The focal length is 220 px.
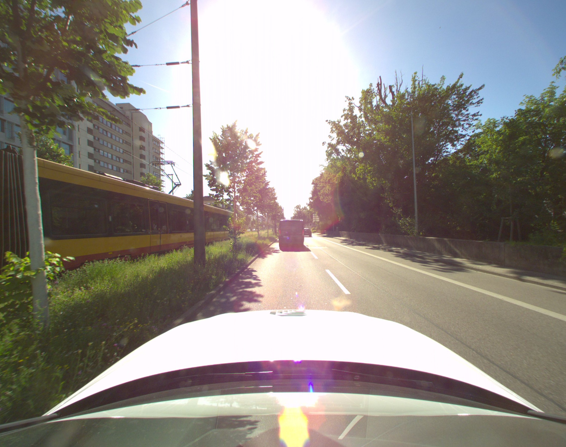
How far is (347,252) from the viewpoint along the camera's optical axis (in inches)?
526

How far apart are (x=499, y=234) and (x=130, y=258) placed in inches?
631

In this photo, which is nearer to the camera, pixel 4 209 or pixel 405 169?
pixel 4 209

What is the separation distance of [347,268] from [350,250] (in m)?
6.73

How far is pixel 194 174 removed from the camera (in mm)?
7830

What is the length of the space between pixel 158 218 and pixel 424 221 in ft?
50.9

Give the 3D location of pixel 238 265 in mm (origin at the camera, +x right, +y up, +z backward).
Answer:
(-1628, -1526, -8195)

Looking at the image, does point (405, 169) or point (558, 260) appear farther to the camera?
point (405, 169)

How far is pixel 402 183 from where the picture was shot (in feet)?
53.7

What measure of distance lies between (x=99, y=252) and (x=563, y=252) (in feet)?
44.3

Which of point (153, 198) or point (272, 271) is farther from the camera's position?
point (153, 198)

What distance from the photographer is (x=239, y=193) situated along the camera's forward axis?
13.0 meters

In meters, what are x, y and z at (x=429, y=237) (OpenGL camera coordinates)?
(7.70, -0.72, -11.58)

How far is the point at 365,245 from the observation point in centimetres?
1817

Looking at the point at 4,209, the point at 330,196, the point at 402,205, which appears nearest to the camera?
the point at 4,209

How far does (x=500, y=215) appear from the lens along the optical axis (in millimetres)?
10656

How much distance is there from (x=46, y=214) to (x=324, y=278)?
599cm

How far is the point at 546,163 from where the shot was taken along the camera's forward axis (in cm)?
3296

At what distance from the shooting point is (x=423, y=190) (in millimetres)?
14846

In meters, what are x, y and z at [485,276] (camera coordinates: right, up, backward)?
(6.07, -1.56, -6.58)

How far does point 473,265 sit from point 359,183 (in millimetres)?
17551

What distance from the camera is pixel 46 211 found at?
3049mm

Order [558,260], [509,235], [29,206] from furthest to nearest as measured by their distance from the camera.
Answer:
[509,235] → [558,260] → [29,206]
